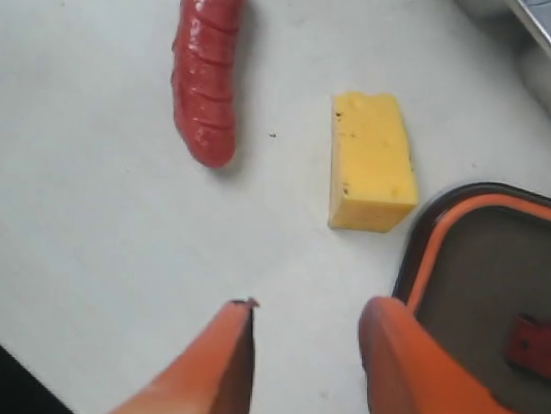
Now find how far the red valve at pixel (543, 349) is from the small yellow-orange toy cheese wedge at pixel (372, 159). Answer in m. 0.142 m
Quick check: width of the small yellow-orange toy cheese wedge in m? 0.039 m
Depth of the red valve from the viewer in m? 0.274 m
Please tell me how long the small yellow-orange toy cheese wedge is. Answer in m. 0.069 m
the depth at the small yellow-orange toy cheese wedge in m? 0.234 m
